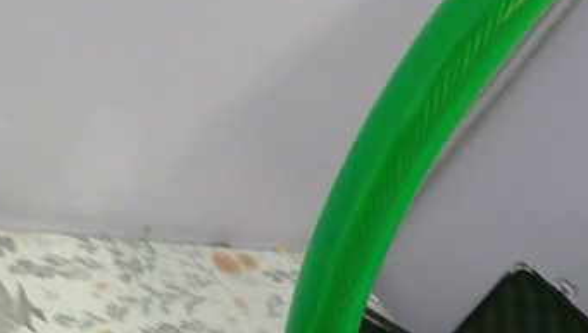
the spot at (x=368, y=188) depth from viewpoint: 4.0 in
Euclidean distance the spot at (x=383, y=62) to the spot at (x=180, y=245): 12.6 in
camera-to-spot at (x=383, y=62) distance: 34.6 in
